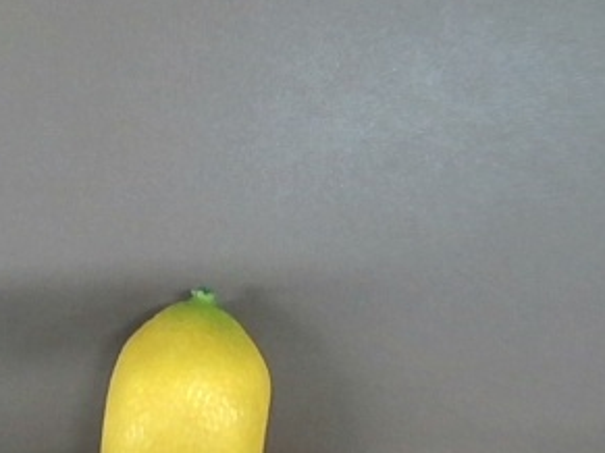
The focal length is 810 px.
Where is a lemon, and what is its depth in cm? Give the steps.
Location: (190, 385)
Endpoints: (107, 406), (264, 427)
Apparent size = √((264 - 107)² + (427 - 406)²) = 158 px
True size ≈ 5.4 cm
Distance from the camera = focal length · true size / apparent size = 810 · 5.4 / 158 = 27.7 cm
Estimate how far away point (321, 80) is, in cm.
29.9
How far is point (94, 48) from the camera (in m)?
0.301
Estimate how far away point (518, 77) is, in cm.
29.5
